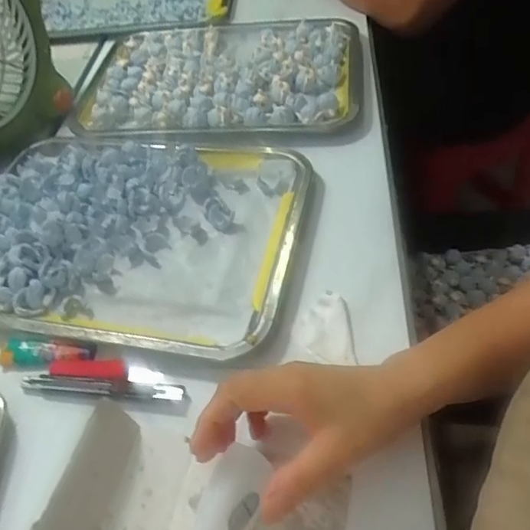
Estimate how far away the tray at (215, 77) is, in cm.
67.0
